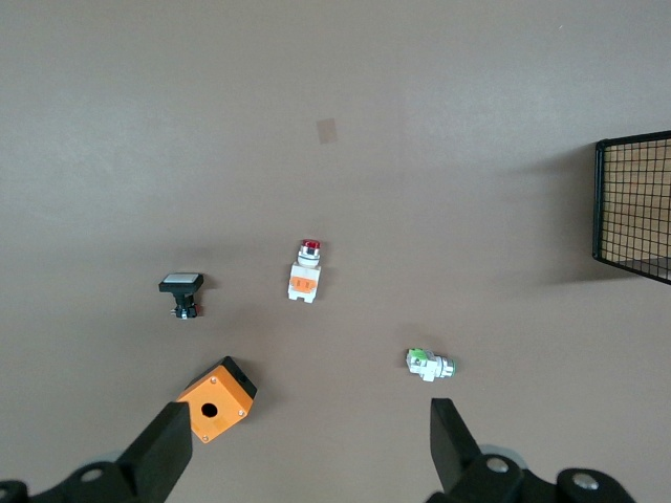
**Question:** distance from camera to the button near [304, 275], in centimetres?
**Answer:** ~53.4 cm

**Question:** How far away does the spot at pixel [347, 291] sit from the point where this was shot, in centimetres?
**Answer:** ~56.6 cm

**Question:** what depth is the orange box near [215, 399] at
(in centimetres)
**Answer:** ~53.6 cm

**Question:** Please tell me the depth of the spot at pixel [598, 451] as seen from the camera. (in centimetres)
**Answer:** ~61.1 cm

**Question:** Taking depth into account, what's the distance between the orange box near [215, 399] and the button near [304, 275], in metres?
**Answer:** ~0.204 m

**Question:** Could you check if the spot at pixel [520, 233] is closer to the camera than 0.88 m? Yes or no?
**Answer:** Yes

